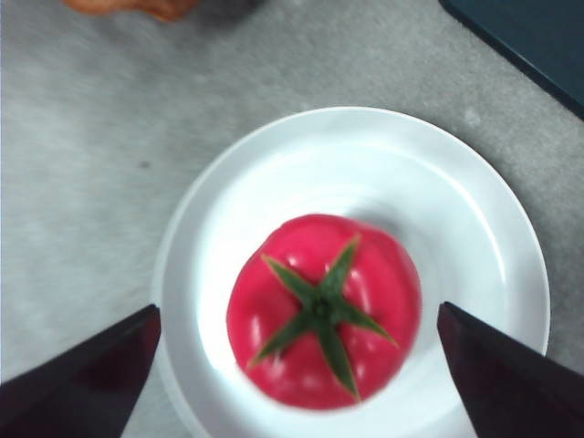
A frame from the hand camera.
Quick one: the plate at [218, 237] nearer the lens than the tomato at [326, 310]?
No.
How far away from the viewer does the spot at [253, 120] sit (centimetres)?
24.1 centimetres.
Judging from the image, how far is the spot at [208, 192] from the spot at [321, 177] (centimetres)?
6.3 centimetres.
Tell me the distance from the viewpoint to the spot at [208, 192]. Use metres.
0.227 metres.
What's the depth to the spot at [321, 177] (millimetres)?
221 millimetres.
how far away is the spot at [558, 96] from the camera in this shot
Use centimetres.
20.2 centimetres.
